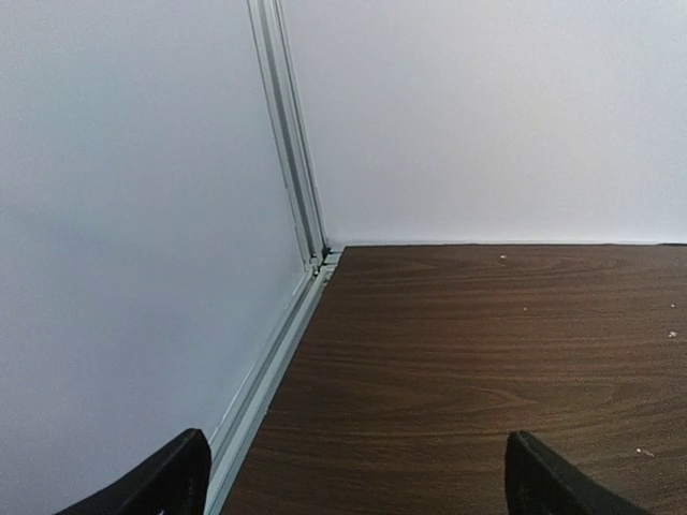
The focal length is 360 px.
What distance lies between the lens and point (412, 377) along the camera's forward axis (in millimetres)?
277

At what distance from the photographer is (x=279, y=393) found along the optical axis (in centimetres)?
28.0

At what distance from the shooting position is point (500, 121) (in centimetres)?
38.0

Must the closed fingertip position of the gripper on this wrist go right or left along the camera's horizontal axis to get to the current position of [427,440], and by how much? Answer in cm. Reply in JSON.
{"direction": "right", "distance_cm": 5.0}

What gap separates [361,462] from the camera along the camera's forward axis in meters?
0.217

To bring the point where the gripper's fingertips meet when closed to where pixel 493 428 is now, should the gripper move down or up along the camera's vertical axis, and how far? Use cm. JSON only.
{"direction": "down", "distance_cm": 5.8}

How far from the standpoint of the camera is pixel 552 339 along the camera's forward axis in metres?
0.280

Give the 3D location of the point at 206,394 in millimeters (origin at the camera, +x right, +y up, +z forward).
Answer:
(-117, -101, 261)

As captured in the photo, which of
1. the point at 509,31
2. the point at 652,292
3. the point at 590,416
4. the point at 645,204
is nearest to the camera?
the point at 590,416

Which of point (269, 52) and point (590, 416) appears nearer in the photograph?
point (590, 416)

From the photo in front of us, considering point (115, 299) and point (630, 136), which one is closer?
point (115, 299)

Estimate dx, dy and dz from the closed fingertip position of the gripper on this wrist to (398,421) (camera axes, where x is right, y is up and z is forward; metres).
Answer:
(0.032, -0.057, 0.149)

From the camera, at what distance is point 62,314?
0.494 feet

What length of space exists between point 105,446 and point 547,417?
11.36 inches

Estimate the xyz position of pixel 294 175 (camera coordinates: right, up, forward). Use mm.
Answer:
(-75, 119, 450)

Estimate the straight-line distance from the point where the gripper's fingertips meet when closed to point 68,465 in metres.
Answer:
0.166

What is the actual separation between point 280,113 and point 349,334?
0.276 metres

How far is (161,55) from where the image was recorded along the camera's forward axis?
22.0 centimetres

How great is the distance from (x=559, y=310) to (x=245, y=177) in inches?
13.35

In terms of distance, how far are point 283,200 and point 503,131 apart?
28.2cm

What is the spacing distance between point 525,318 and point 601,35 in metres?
0.344

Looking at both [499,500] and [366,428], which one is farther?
[366,428]

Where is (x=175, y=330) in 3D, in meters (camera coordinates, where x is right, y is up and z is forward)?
(-0.130, -0.046, 0.240)

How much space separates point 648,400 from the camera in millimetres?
200

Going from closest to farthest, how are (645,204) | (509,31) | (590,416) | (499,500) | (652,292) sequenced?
(499,500) < (590,416) < (652,292) < (509,31) < (645,204)

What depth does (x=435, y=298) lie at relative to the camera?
0.359 metres

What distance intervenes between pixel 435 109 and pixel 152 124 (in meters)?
0.310
